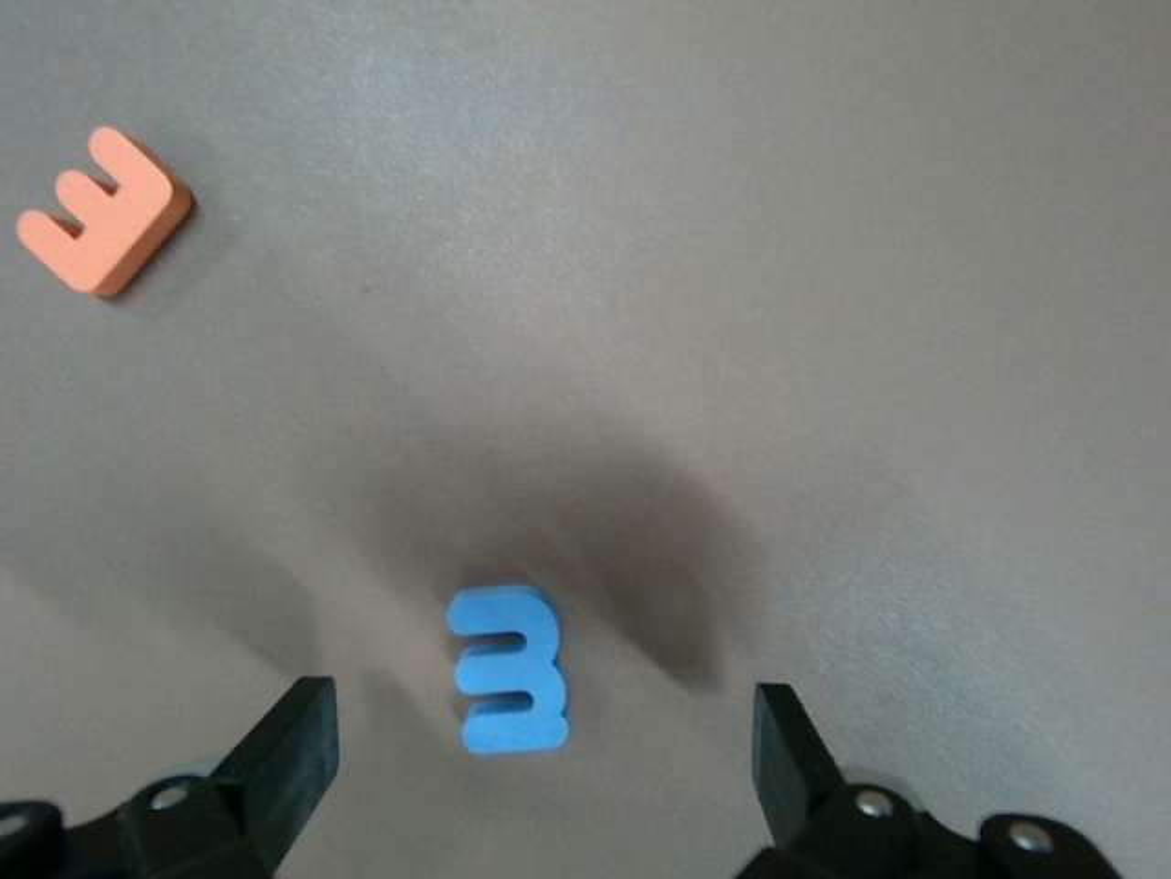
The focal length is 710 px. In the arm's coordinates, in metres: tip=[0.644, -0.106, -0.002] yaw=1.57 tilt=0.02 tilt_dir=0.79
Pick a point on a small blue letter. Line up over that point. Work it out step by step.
Small blue letter: pixel (522, 722)
Where the gripper would land: (546, 715)
Gap right in the picture ≈ -0.005 m
Gap up in the picture ≈ 0.001 m
Picture right, in the arm's axes = (cos(yaw), sin(yaw)) = (cos(1.57), sin(1.57)) = (0.001, 1.000)
Picture up, in the arm's axes = (-sin(yaw), cos(yaw)) = (-1.000, 0.001)
Move = gap right × picture right + gap up × picture up = -0.005 × (0.001, 1.000) + 0.001 × (-1.000, 0.001) = (-0.001, -0.005) m
Goal = tip + move = (0.644, -0.106) + (-0.001, -0.005) = (0.643, -0.111) m
Length of the move = √((-0.001)² + (-0.005)²) = 0.005 m
Lined up to begin with (within 0.02 m)? 0.005 < 0.02, so yes
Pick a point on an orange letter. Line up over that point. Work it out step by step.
Orange letter: pixel (128, 220)
Where the gripper would land: (546, 715)
Gap right in the picture ≈ -0.083 m
Gap up in the picture ≈ 0.113 m
Picture right, in the arm's axes = (cos(yaw), sin(yaw)) = (cos(1.57), sin(1.57)) = (0.001, 1.000)
Picture up, in the arm's axes = (-sin(yaw), cos(yaw)) = (-1.000, 0.001)
Move = gap right × picture right + gap up × picture up = -0.083 × (0.001, 1.000) + 0.113 × (-1.000, 0.001) = (-0.113, -0.083) m
Goal = tip + move = (0.644, -0.106) + (-0.113, -0.083) = (0.531, -0.189) m
Length of the move = √((-0.113)² + (-0.083)²) = 0.140 m
Lined up to begin with (within 0.02 m)? 0.140 ≥ 0.02, so no
